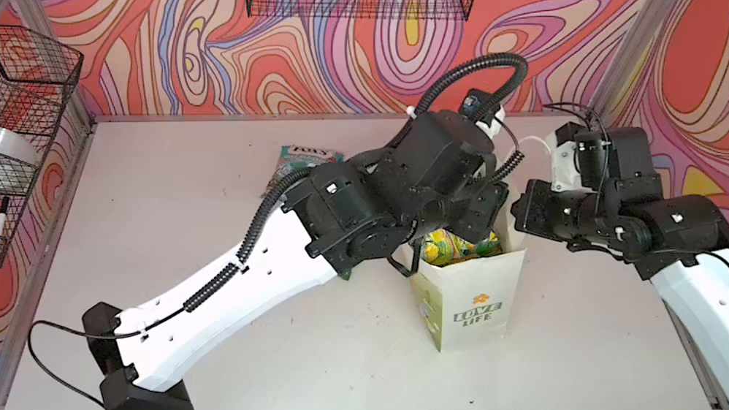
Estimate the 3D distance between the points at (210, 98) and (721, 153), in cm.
99.1
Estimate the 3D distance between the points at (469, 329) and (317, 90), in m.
0.638
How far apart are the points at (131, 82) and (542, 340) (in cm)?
97.9
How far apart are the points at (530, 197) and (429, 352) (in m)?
0.373
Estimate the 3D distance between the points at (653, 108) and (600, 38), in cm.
18.3
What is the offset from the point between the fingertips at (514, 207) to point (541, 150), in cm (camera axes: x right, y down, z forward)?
1.2, -7.8, -6.3
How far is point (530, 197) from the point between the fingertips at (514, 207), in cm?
11.1
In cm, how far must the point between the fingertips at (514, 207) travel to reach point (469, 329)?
20.7
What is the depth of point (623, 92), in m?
1.194
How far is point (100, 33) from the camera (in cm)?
110.4
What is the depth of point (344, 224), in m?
0.417
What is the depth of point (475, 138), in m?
0.446
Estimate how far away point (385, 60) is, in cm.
118.0
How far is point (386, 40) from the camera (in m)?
1.135
